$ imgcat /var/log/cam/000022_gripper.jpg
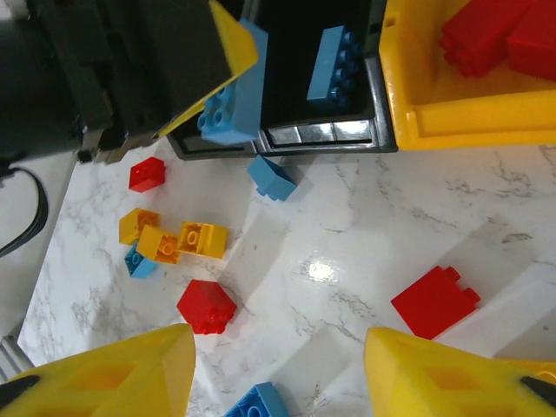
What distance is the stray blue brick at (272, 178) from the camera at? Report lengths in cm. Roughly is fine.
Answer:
28
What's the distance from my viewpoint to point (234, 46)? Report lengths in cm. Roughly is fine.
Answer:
16
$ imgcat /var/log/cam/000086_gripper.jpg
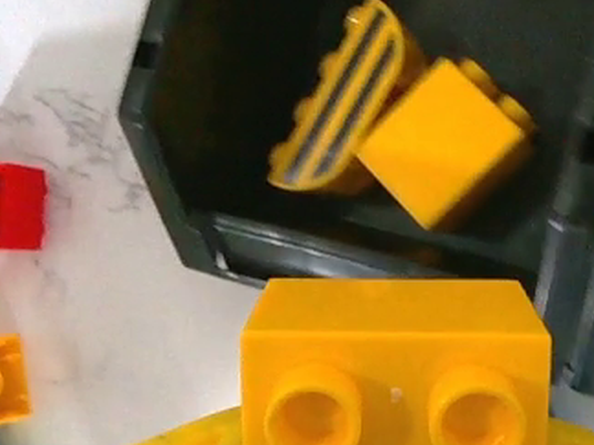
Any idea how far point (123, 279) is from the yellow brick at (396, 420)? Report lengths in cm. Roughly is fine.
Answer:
22
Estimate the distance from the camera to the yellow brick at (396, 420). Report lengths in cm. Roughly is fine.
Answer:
7
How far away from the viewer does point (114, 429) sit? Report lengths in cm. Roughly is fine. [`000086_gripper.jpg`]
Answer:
28
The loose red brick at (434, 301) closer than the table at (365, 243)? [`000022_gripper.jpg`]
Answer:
Yes
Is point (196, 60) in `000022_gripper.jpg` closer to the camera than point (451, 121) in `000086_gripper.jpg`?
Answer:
Yes
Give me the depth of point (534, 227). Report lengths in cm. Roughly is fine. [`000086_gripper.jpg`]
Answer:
21
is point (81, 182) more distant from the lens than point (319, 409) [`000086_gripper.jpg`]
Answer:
Yes
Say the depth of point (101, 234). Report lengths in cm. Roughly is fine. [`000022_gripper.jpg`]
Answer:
51
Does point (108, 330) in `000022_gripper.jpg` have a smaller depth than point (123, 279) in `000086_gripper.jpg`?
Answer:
No
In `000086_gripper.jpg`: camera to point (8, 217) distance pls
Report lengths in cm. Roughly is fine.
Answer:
28
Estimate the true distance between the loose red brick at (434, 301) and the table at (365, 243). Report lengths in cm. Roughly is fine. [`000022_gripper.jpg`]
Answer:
7
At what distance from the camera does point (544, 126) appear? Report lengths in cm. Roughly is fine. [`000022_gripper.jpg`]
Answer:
18
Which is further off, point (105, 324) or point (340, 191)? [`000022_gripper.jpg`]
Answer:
point (105, 324)
